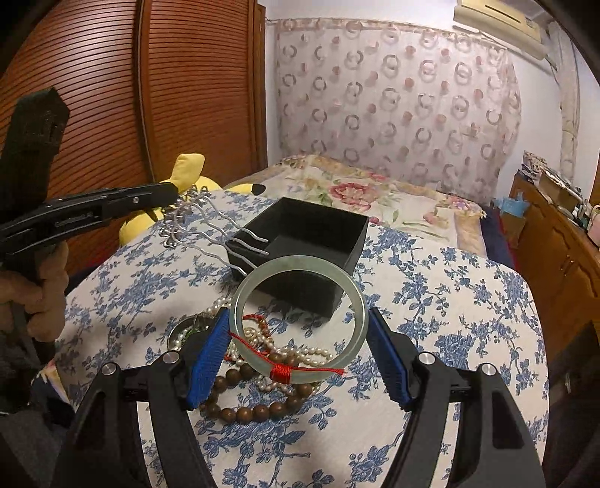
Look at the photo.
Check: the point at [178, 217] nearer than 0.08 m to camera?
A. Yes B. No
B
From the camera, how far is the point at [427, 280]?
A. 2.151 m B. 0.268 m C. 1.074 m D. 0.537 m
B
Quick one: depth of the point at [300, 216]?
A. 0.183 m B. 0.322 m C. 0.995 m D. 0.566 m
B
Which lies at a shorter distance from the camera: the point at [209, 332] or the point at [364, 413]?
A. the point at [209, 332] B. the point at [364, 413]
A
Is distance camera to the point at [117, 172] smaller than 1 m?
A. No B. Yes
B
